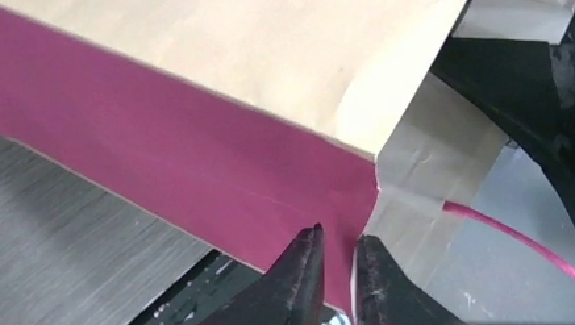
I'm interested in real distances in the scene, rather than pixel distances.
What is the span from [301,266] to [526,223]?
57.2 cm

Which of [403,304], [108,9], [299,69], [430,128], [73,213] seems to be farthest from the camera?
[73,213]

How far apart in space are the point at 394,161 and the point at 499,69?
0.064 m

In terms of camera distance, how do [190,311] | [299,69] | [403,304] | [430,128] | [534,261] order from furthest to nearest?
1. [534,261]
2. [190,311]
3. [430,128]
4. [299,69]
5. [403,304]

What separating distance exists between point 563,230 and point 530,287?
3.80 inches

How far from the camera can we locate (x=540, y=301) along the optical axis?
0.617 metres

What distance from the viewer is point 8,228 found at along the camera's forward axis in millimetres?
334

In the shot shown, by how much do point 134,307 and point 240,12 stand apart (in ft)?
0.886

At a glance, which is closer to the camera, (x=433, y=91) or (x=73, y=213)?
(x=433, y=91)

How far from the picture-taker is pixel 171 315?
38.4 cm

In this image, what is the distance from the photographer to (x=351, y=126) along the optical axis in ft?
0.401

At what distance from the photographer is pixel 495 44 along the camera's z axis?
0.261 m

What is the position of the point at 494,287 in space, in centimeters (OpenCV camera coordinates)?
(21.6, 13.0, 57.1)

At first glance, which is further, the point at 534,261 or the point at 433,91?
the point at 534,261

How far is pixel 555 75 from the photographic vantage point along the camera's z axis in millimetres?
248

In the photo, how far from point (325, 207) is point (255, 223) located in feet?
0.142

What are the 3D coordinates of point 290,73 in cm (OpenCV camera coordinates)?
(0.1, -2.1, 13.4)

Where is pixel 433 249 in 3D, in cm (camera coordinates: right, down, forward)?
(6.4, 3.8, 24.1)

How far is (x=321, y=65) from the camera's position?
0.435 feet

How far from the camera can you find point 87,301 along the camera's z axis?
0.355 meters

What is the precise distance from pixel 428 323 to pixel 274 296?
0.087 ft

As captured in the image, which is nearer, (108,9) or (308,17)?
(308,17)

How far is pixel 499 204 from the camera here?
58.7 centimetres
